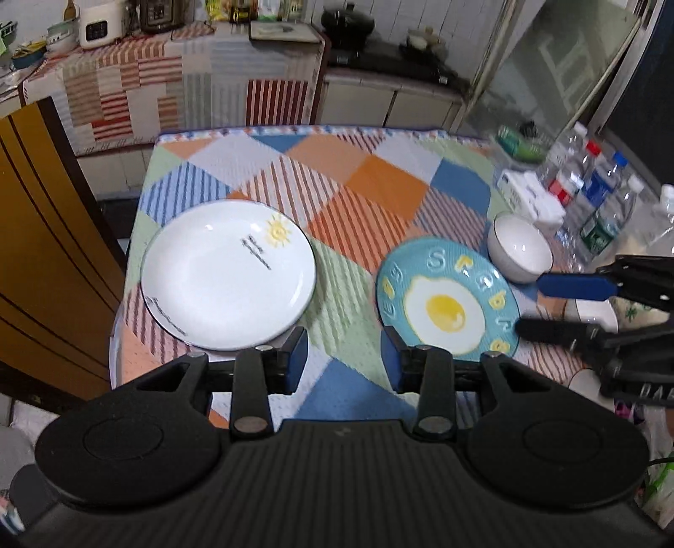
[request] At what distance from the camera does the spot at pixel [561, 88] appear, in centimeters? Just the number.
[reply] 75.9
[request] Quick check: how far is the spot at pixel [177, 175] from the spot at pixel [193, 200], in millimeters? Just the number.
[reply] 71
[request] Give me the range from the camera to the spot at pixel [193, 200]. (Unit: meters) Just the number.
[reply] 0.420
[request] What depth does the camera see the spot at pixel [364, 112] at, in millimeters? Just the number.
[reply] 1357
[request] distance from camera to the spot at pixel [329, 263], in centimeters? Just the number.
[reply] 40.2
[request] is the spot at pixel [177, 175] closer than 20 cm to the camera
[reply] no
